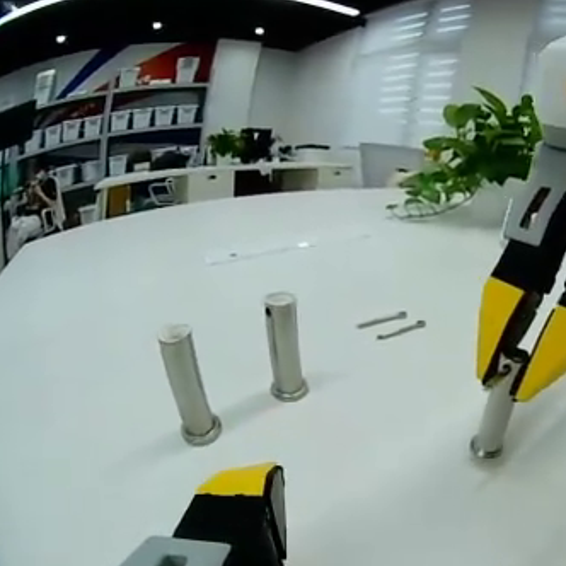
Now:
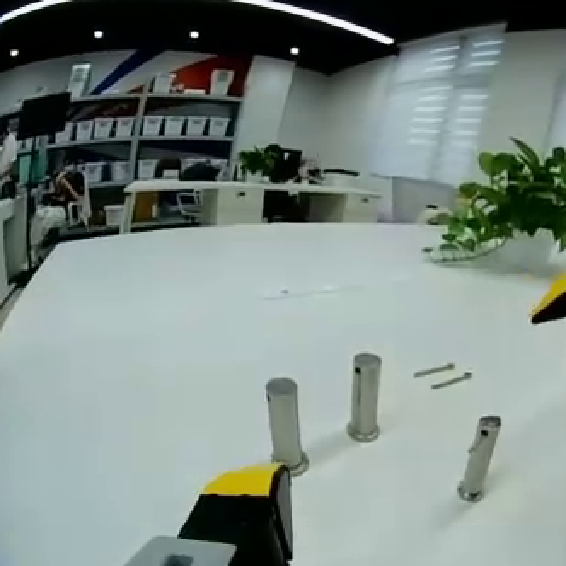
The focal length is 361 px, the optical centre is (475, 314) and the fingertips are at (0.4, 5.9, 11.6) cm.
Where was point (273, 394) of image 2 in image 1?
[164, 344]
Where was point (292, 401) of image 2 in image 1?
[186, 352]
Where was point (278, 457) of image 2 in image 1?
[186, 422]
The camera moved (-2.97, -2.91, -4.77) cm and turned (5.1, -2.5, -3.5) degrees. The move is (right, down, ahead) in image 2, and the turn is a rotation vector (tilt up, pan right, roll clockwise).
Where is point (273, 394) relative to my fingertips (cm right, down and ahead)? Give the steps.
Match in image 1: (164, 344)
Lens distortion: too large to triangulate
Estimated depth ≈ 17.8 cm
Right of the camera ≈ -11.4 cm
Down from the camera ≈ 4.6 cm
Offset = (right, down, depth) - fingertips = (-11.4, 4.6, 17.8) - (0.4, 5.9, 11.6) = (-11.8, -1.3, 6.2) cm
Would the fingertips close on that exact spot? no
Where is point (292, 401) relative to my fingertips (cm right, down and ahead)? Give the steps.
Match in image 1: (186, 352)
Lens distortion: too large to triangulate
Estimated depth ≈ 18.7 cm
Right of the camera ≈ -10.7 cm
Down from the camera ≈ 5.1 cm
Offset = (right, down, depth) - fingertips = (-10.7, 5.1, 18.7) - (0.4, 5.9, 11.6) = (-11.1, -0.8, 7.1) cm
Would the fingertips close on that exact spot? no
